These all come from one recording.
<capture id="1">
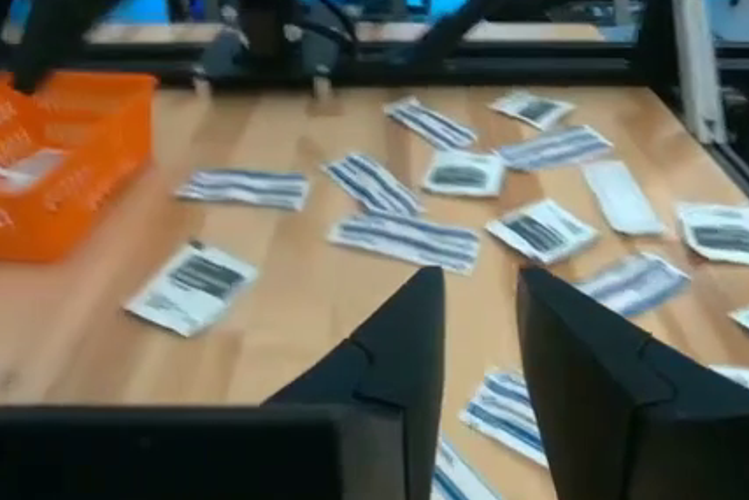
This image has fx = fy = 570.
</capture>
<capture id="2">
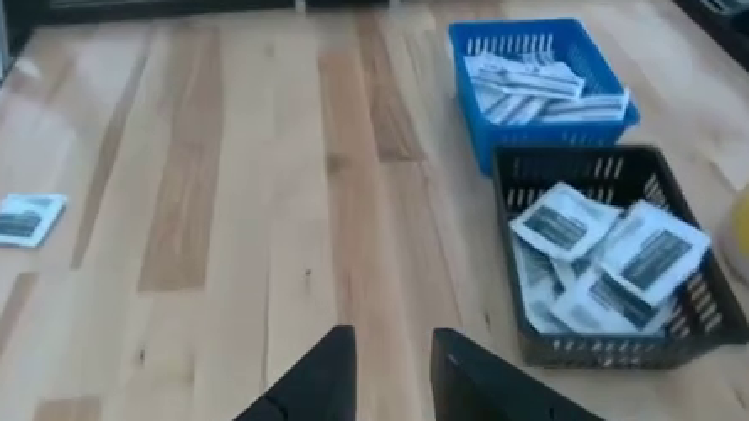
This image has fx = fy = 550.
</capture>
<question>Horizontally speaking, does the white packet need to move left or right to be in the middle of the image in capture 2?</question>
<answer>left</answer>
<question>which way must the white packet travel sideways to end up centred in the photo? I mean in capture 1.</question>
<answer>right</answer>
